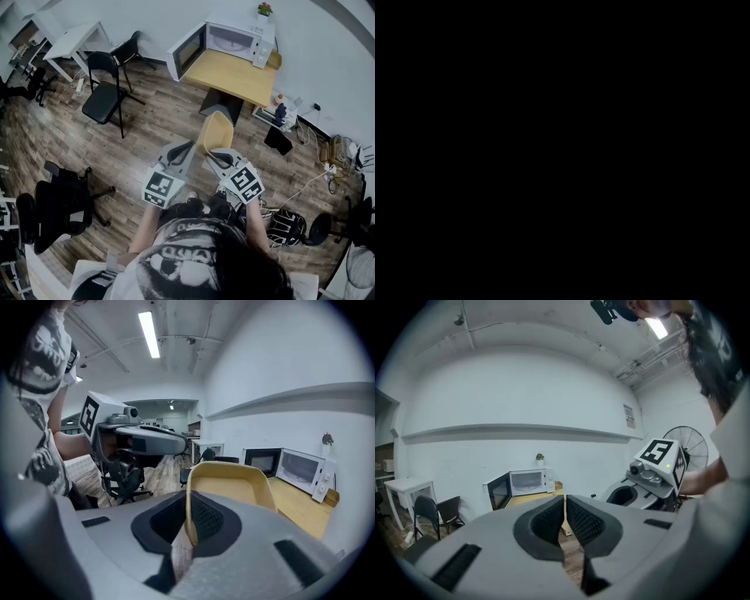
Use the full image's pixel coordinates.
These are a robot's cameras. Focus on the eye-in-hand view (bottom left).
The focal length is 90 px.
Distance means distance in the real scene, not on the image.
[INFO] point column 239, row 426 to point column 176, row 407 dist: 13ft
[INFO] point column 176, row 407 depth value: 15ft
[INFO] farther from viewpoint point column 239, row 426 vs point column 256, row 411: point column 239, row 426
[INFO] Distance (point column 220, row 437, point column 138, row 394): 10ft
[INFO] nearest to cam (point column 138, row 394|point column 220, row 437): point column 220, row 437
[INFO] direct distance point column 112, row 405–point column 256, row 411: 5ft
